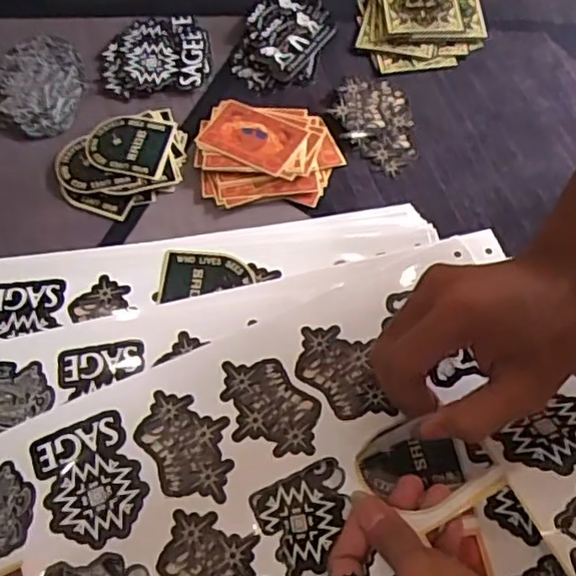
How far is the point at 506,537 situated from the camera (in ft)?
1.185

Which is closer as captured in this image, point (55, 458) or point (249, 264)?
point (55, 458)

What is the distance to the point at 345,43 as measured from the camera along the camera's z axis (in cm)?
56.7

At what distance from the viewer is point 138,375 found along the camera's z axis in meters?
0.399

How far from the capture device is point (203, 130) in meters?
0.517

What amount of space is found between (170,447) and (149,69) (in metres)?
0.340

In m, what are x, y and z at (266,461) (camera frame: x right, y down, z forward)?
(-0.013, 0.106, 0.377)

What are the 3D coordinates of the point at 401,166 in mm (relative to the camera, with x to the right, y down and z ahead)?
(90, -96, 507)

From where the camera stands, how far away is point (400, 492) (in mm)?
345

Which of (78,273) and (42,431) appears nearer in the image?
(42,431)

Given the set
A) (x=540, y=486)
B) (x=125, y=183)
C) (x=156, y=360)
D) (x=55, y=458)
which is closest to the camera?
(x=540, y=486)

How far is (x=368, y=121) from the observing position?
52.3 cm

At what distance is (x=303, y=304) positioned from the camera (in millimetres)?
424

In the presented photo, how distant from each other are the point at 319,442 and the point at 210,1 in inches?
17.21

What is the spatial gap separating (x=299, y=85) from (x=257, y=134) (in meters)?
0.072

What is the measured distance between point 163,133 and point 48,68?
0.127 metres

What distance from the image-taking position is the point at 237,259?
446mm

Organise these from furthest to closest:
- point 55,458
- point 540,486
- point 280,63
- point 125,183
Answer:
point 280,63, point 125,183, point 55,458, point 540,486

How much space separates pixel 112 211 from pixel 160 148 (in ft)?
0.223

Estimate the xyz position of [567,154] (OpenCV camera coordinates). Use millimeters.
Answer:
(221, -105, 510)

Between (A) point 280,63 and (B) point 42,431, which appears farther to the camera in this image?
(A) point 280,63

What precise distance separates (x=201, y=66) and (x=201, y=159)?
10.2 centimetres

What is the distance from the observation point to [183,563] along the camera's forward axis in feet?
1.116
